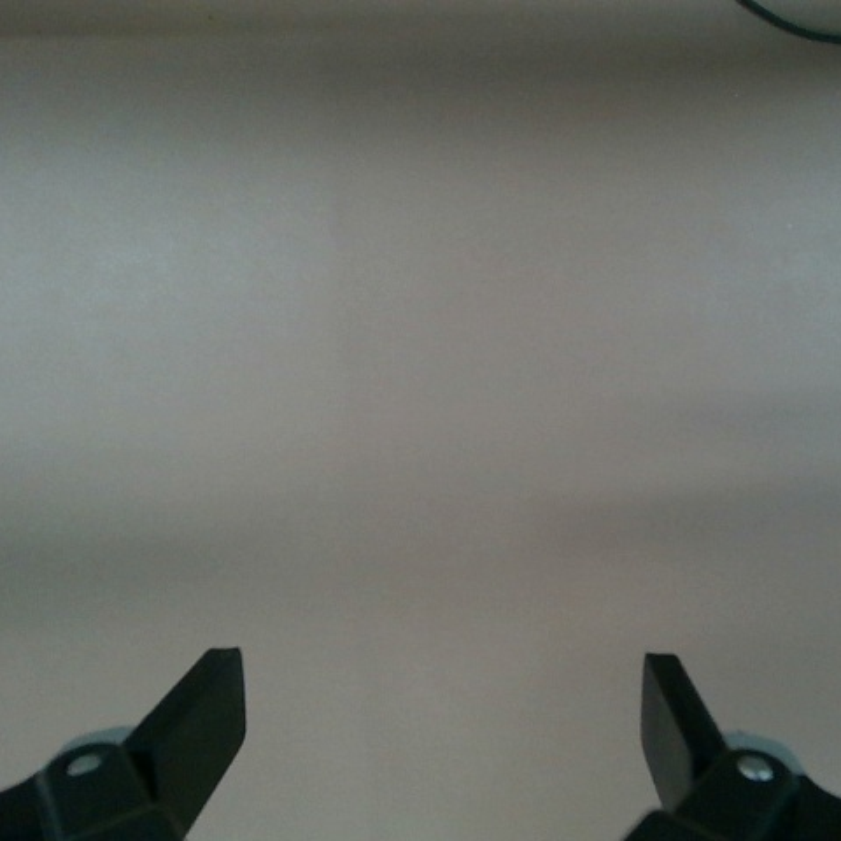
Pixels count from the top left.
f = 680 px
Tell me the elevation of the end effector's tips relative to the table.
379 millimetres
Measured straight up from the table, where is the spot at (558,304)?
0 millimetres
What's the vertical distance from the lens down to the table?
533 millimetres
